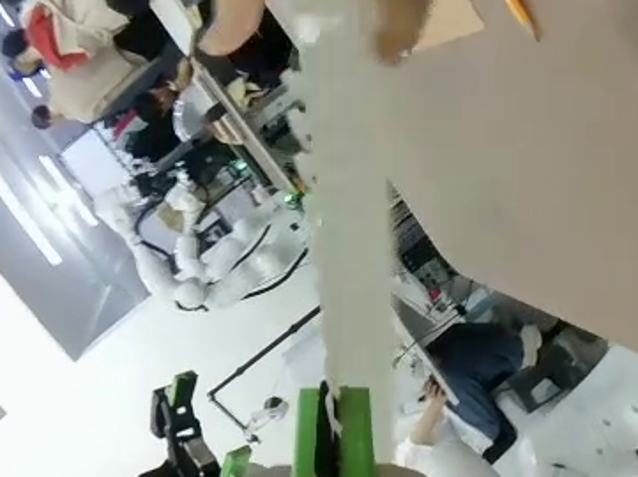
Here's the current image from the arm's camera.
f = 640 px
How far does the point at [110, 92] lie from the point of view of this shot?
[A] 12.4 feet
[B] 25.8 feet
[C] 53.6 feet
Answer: A
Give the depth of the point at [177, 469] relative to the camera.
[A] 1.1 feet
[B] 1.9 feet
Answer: B
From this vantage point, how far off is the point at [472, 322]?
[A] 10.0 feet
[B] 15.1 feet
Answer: A
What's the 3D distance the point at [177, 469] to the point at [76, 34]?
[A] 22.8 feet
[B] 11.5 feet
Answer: B
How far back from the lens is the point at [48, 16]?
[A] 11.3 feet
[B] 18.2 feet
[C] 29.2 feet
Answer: A
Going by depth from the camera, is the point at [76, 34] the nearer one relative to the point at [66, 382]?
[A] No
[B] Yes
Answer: B
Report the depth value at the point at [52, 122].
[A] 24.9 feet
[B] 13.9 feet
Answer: B
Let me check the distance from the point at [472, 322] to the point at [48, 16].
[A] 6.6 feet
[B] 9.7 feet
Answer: B
